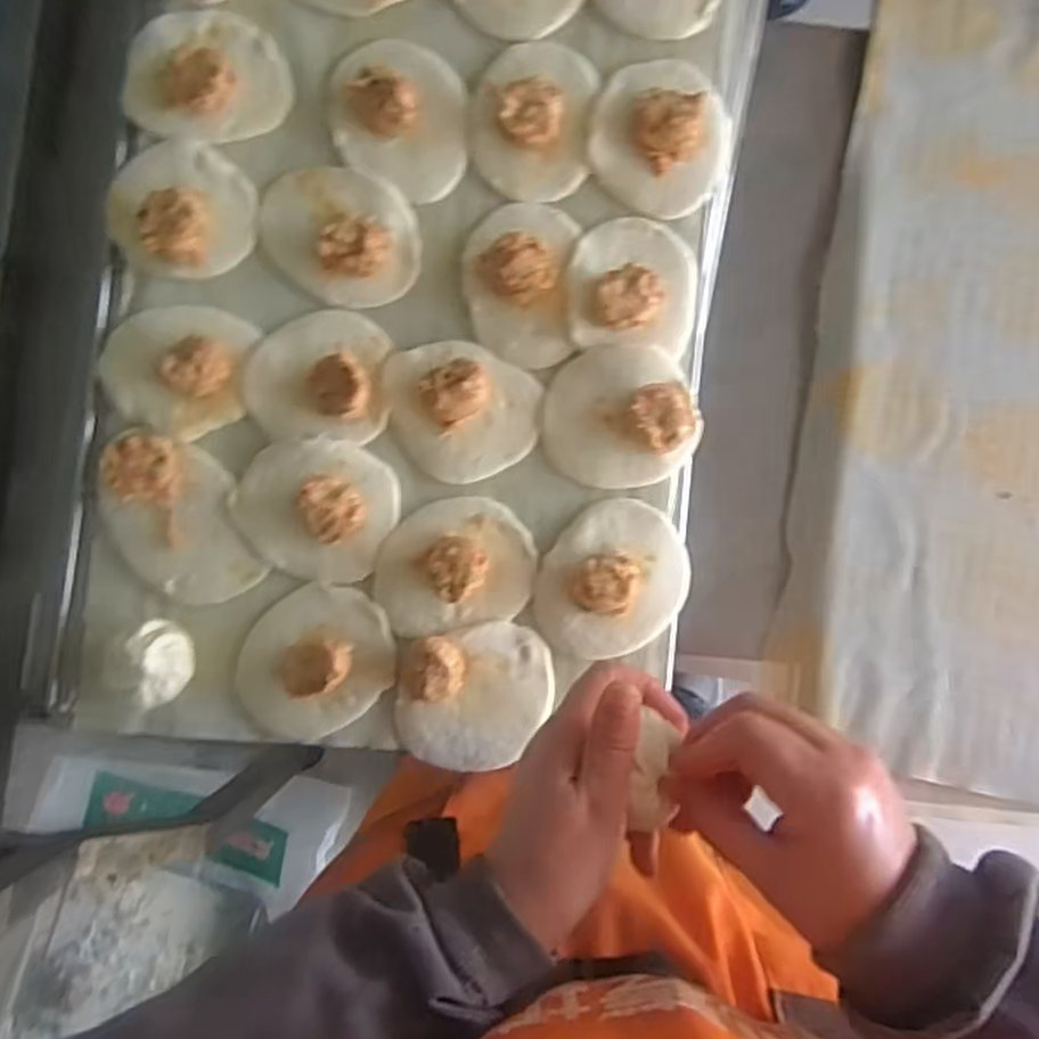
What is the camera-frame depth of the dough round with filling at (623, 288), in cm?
53.1
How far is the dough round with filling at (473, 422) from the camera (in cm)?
52.9
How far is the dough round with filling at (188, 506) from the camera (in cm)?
52.7
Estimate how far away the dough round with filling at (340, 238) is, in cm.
53.8
